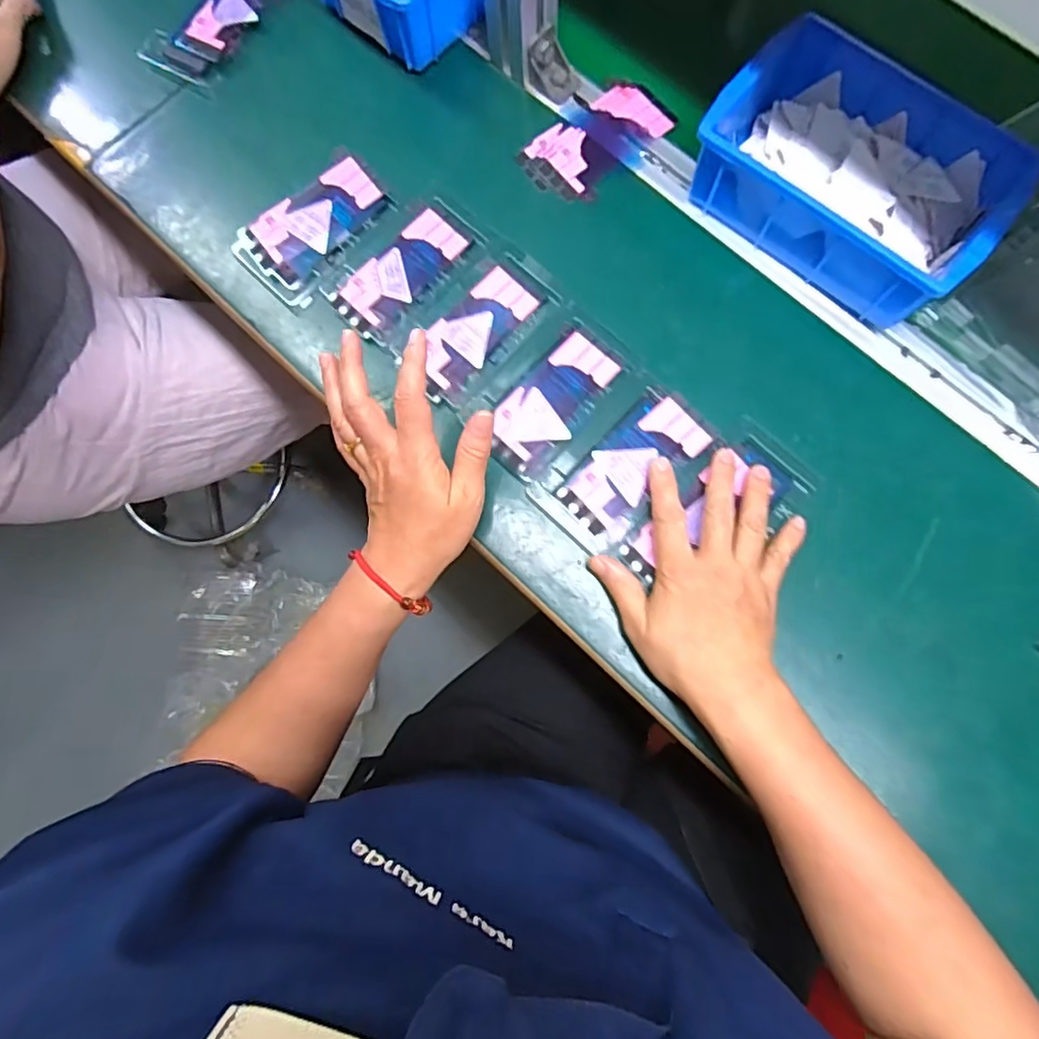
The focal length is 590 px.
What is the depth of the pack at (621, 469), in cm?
41.9
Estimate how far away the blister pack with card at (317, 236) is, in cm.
46.2
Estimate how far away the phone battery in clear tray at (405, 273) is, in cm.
45.5
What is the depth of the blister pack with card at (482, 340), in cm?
44.4
